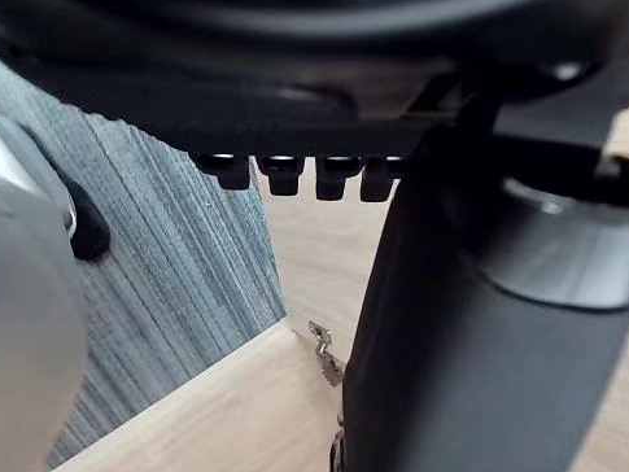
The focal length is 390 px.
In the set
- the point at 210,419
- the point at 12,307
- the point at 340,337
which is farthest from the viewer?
the point at 210,419

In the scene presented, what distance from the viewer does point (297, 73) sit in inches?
1.95

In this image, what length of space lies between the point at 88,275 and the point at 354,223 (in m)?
0.394

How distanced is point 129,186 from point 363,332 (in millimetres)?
557

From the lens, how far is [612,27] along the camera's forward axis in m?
0.042

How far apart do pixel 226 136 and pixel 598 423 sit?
0.893ft

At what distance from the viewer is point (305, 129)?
0.063 metres

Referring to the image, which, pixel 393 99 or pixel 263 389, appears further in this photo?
pixel 263 389

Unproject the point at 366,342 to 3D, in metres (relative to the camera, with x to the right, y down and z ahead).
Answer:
(0.009, 0.019, 0.066)

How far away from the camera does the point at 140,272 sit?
57.2 cm

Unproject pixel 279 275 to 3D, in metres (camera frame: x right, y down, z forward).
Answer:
(-0.058, 0.064, 0.627)

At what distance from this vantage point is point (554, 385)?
0.047 meters

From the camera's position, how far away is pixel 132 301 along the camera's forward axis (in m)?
0.572

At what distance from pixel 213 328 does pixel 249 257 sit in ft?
0.435

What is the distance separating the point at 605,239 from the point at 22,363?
248mm

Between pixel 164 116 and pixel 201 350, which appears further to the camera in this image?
pixel 201 350

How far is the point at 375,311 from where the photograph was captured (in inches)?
2.52

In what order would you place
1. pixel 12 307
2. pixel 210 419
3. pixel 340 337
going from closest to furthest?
pixel 12 307, pixel 340 337, pixel 210 419

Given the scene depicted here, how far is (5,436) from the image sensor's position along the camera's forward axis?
0.606 feet

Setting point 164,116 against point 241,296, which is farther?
point 241,296

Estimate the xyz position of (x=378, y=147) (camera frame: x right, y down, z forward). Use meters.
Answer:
(0.011, -0.016, 0.069)

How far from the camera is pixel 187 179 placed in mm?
584

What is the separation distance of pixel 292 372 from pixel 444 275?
2.081 feet
